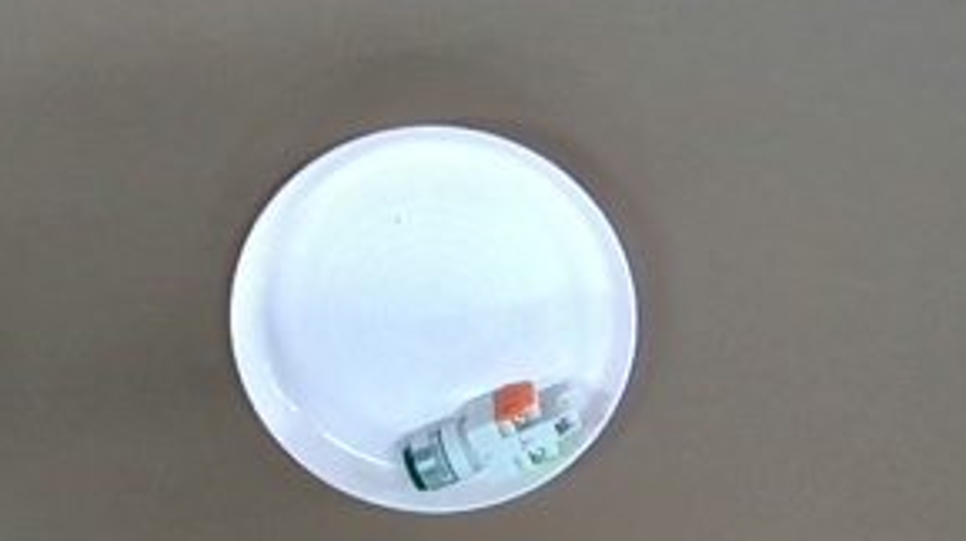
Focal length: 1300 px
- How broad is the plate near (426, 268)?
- 18.5 cm wide.
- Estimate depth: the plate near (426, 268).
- The depth is 59.6 cm.
